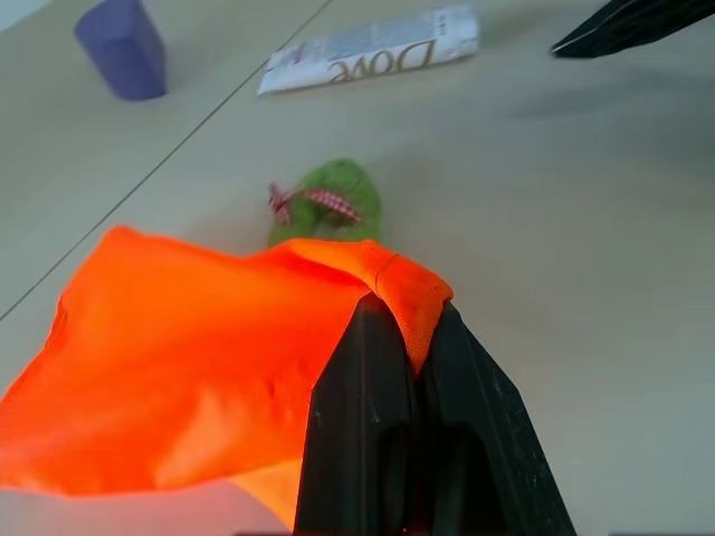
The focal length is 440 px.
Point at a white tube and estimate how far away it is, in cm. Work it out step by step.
Location: (442, 34)
Opposite edges: (263, 78), (477, 26)
Apparent size = √((477 - 263)² + (78 - 26)²) = 220 px
Actual size ≈ 16.3 cm
Distance from the camera = focal length × actual size / apparent size = 440 × 16.3 / 220 = 32.6 cm
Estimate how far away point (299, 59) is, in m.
0.329
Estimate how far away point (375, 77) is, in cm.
31.9
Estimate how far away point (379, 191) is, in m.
0.248
